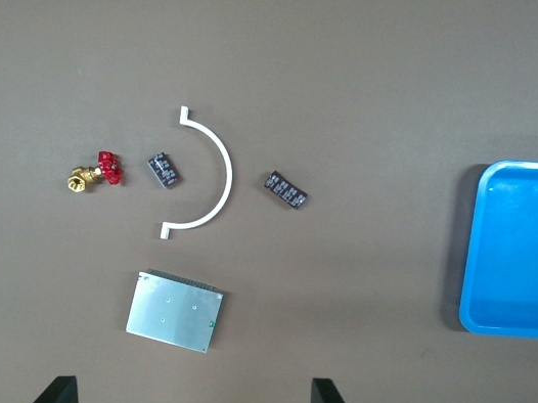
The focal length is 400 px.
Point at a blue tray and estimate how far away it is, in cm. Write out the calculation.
Position in the image: (503, 280)
Endpoints: (501, 162), (501, 334)
Apparent size = 334 − 162 = 172 px
Physical size ≈ 26.2 cm
Depth = focal length × physical size / apparent size = 400 × 26.2 / 172 = 60.9 cm
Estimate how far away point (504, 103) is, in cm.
58.7
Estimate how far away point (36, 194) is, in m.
0.620
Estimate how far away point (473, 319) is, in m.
0.608
